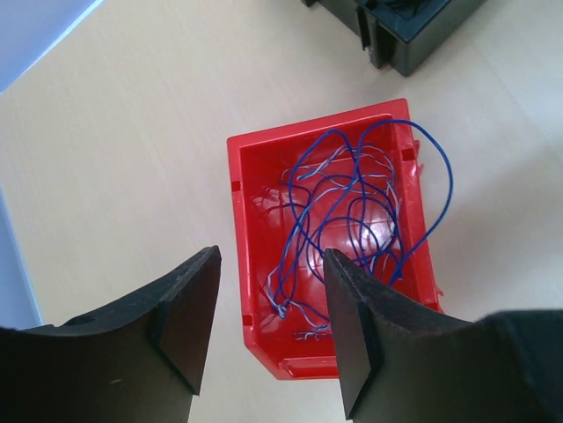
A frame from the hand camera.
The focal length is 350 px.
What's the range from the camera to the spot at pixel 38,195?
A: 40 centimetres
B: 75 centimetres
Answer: A
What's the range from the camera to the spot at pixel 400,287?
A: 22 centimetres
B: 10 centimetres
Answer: A
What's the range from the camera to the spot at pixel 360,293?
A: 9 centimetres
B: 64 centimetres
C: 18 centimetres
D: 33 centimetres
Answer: A
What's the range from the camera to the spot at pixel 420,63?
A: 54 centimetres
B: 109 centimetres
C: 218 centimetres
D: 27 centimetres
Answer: D
